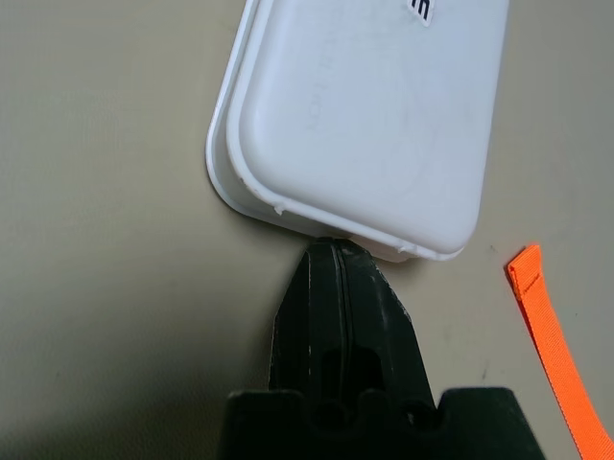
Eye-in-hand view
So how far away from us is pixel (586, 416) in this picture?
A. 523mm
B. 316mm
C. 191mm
C

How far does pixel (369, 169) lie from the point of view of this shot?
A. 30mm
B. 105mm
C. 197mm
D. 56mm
B

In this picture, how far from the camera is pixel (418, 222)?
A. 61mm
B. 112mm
B

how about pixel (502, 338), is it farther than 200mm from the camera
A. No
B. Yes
A

